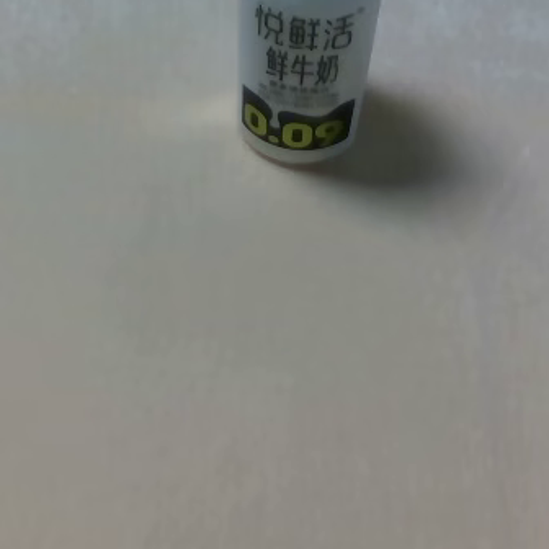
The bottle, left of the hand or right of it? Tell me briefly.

Hmm, right.

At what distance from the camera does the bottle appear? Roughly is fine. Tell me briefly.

About 33 centimetres from the camera.

